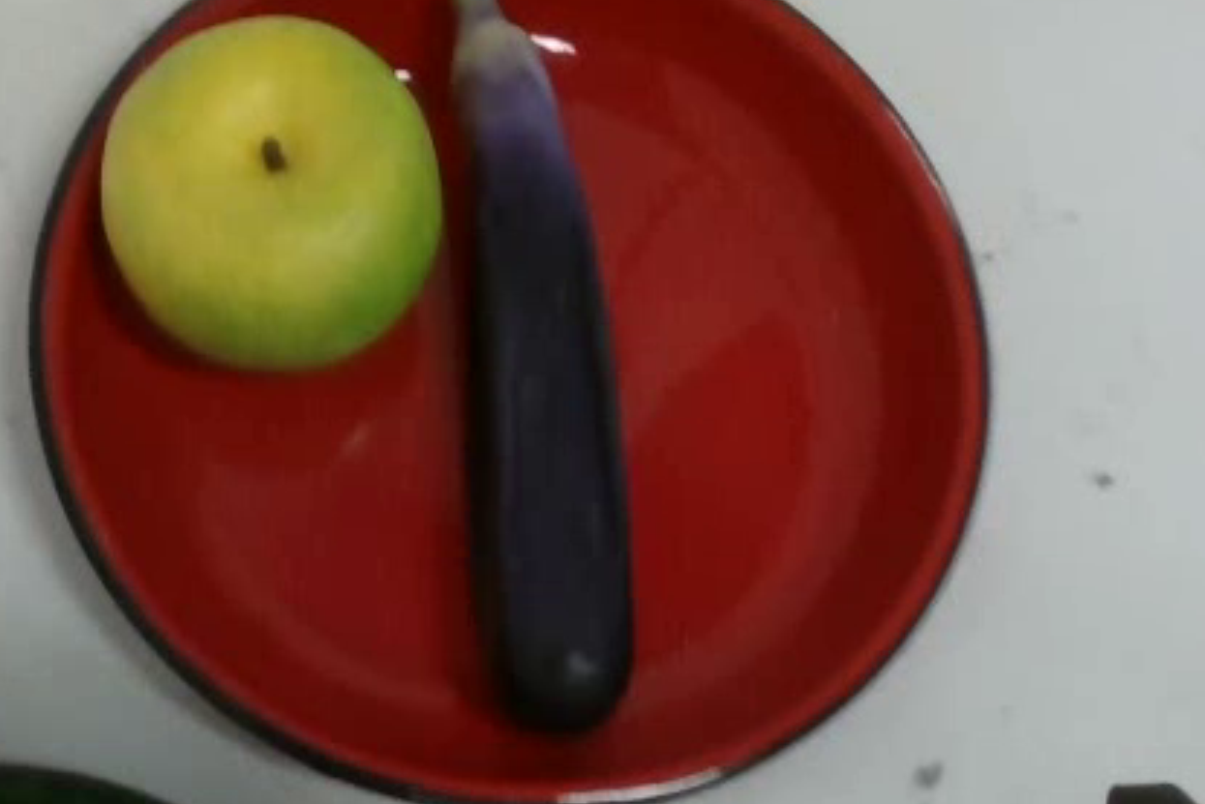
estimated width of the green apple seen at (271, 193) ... 8 centimeters
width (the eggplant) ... 3 centimeters
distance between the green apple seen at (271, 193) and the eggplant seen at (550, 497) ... 10 centimeters
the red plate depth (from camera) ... 45 centimeters
